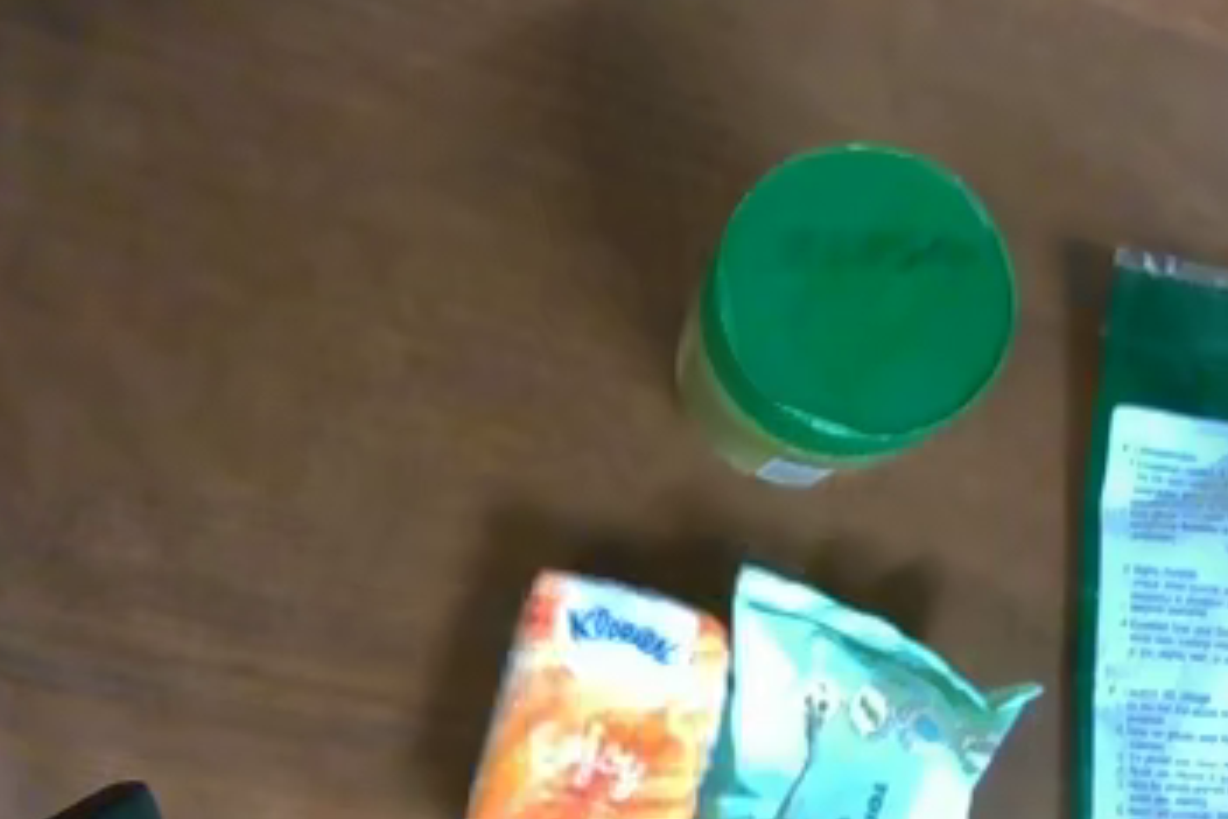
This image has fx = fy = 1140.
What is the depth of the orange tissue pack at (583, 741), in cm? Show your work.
True size ≈ 5.2 cm
Opposite edges: (496, 717), (701, 775)
Size in the image = √((701 - 496)² + (775 - 717)²) = 213 px
Depth = focal length · true size / size in the image = 1140 · 5.2 / 213 = 27.8 cm
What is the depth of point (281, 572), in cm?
29.5
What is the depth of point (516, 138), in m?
0.325
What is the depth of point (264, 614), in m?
0.293
